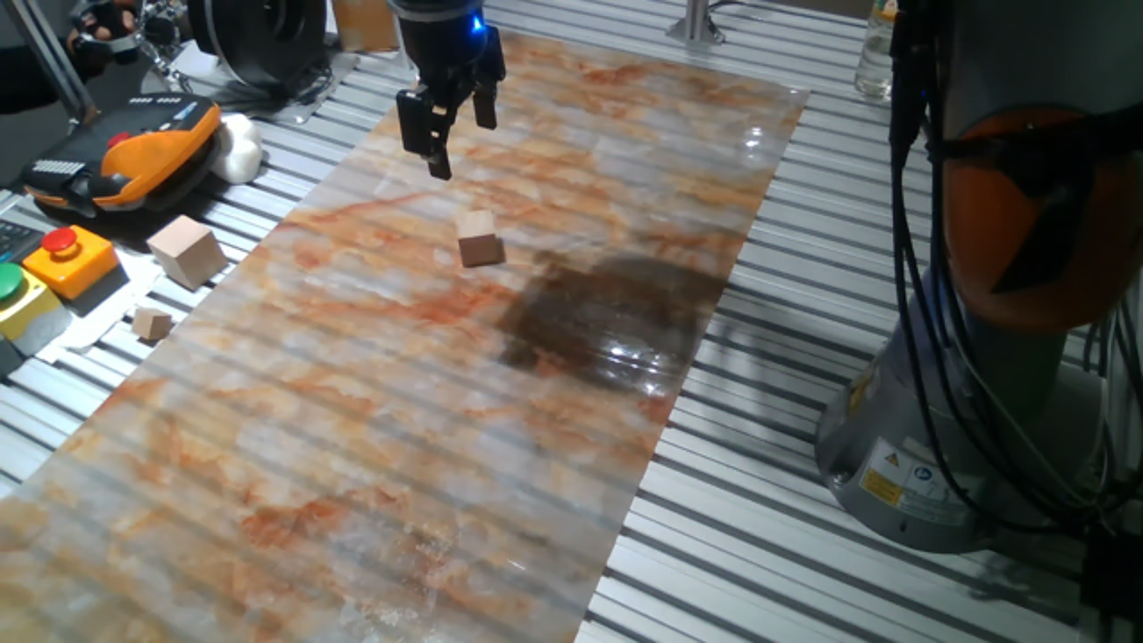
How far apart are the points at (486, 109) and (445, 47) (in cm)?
13.6
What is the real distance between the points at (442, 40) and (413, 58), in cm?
3.9
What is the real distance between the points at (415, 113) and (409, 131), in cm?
2.7
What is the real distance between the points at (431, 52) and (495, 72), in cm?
12.2
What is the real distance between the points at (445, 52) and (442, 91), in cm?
4.1
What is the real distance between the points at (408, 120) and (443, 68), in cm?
5.6
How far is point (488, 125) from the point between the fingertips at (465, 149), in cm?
4.3
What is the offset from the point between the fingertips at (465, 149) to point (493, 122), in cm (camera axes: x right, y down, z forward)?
2.7, -3.1, 1.6
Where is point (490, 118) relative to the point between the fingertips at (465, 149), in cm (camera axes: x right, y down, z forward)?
2.4, -3.4, 1.5
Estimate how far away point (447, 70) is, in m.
0.74
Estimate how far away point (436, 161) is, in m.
0.78
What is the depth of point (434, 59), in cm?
71.6
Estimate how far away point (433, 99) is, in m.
0.76
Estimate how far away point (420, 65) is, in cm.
72.6
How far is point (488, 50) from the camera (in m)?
0.81
